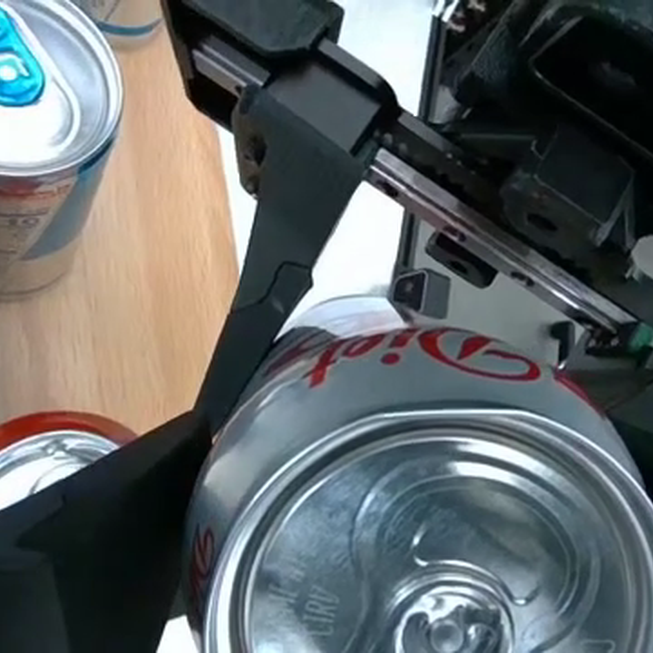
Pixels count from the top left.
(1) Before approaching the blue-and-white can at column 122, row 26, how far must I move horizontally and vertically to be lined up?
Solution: Left: 10.8 centimetres, up: 9.7 centimetres
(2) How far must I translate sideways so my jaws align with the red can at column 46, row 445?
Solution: Left: 7.9 centimetres
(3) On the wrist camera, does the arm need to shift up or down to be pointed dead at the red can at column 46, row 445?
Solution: Down
